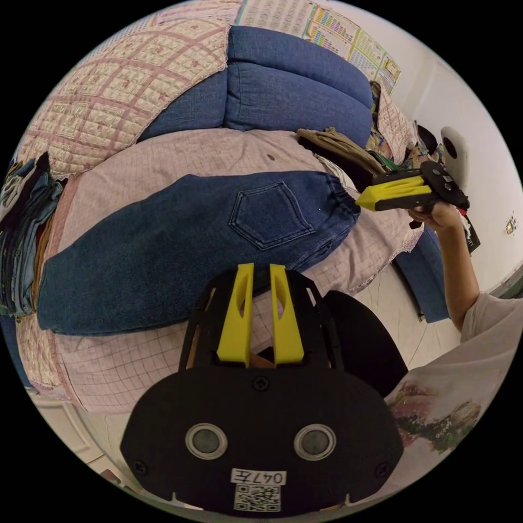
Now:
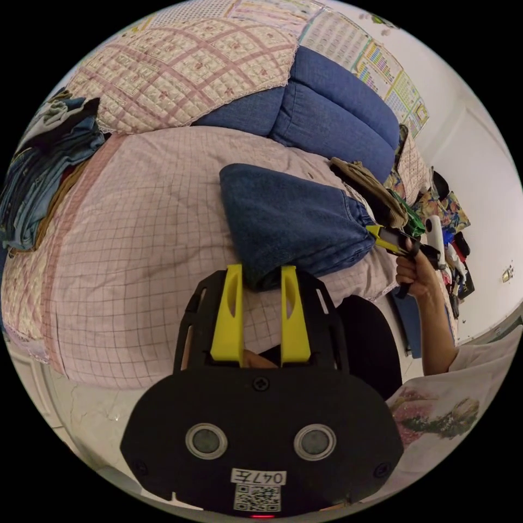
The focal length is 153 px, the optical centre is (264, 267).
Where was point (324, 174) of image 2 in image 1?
[290, 151]
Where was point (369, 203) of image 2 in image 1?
[347, 172]
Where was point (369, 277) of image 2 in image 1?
[352, 264]
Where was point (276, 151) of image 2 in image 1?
[229, 141]
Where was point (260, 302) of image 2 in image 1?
hidden
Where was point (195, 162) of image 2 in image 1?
[140, 184]
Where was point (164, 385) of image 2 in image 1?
on the gripper
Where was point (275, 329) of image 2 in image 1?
hidden
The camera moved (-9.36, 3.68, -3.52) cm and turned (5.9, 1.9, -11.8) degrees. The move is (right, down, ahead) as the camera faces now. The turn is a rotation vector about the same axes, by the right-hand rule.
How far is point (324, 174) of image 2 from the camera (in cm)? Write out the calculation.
Match in image 1: (290, 151)
Lens distortion: too large to triangulate
Estimated depth ~ 53.5 cm
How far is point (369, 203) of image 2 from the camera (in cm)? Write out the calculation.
Match in image 1: (347, 172)
Lens distortion: too large to triangulate
Estimated depth ~ 51.8 cm
